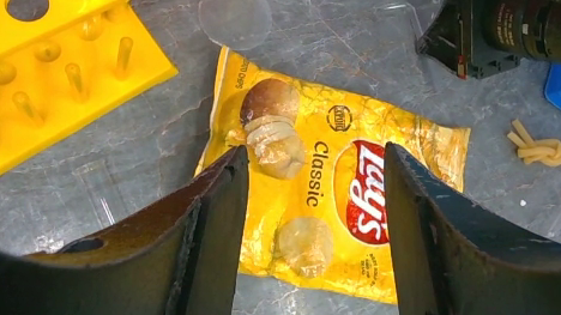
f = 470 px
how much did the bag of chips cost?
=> can't tell from the photo
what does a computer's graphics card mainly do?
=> renders images for the display
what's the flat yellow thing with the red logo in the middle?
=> a lay's classic chip bag
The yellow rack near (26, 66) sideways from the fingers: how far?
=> 20.1 centimetres left
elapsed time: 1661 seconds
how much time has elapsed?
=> 1661 seconds have elapsed.
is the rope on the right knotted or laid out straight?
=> knotted or bunched up
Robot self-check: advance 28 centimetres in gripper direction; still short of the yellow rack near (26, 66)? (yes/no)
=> no
